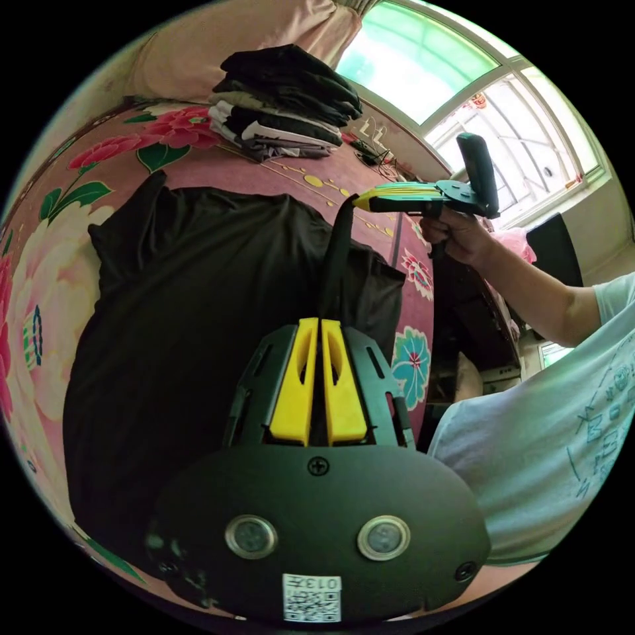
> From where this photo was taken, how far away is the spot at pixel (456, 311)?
approx. 84.0 cm
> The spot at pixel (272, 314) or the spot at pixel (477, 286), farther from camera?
the spot at pixel (477, 286)
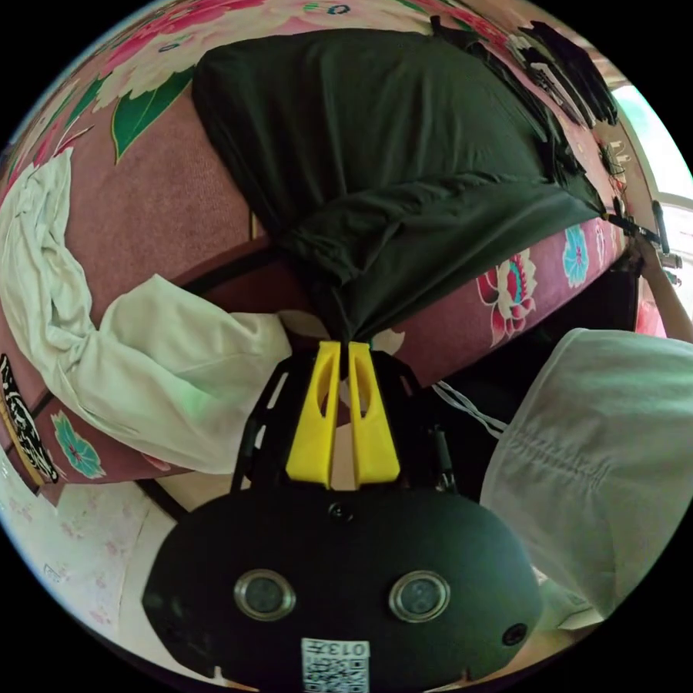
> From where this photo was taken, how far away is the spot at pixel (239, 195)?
approx. 14.4 cm
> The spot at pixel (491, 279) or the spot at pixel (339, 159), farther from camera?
the spot at pixel (491, 279)
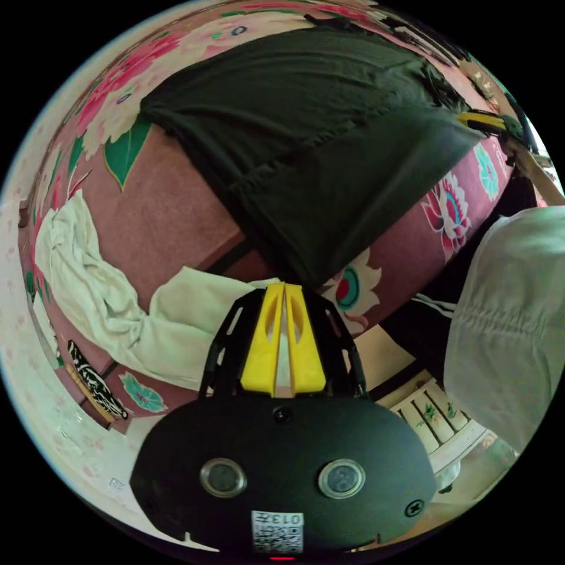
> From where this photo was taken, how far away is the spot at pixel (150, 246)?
approx. 17.0 cm
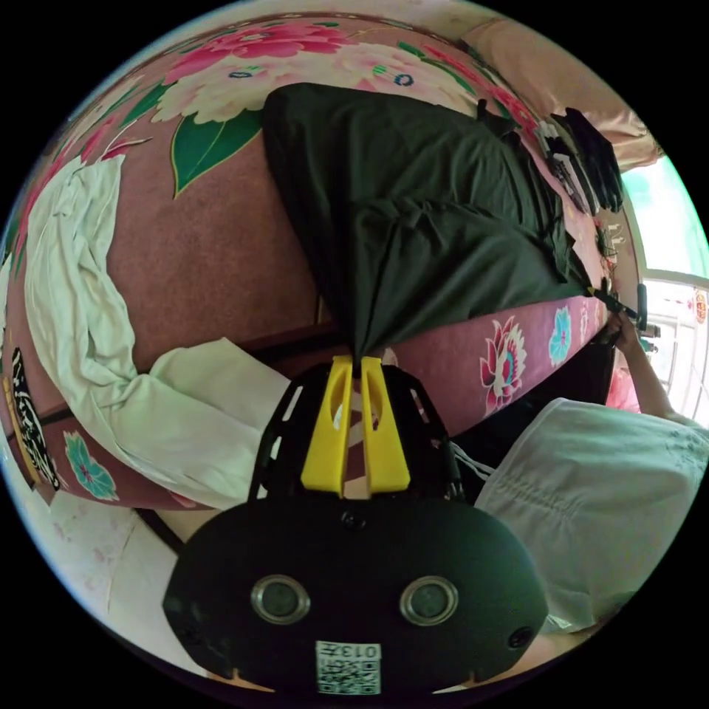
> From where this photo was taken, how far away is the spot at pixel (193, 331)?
approx. 15.9 cm
